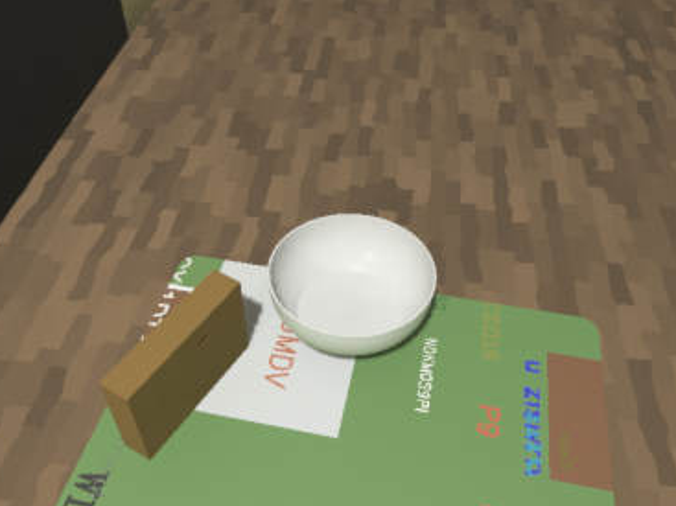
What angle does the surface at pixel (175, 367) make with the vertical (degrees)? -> 1°
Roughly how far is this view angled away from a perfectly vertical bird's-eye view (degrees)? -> 45°
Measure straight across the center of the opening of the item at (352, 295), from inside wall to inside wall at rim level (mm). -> 109 millimetres
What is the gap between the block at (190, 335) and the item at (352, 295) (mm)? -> 19 millimetres
